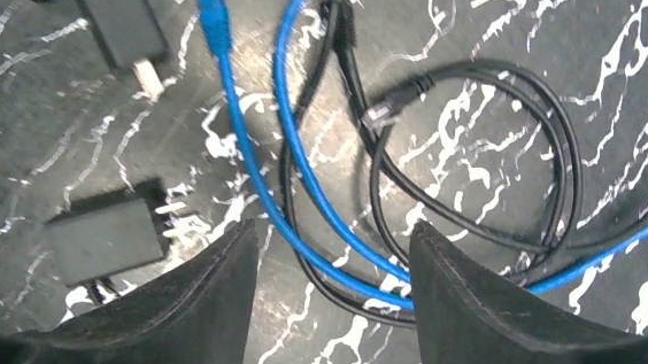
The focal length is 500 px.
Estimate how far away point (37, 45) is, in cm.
24.4
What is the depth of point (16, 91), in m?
0.245
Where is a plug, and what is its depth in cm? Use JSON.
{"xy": [113, 0], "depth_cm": 21.7}
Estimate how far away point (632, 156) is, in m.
0.321
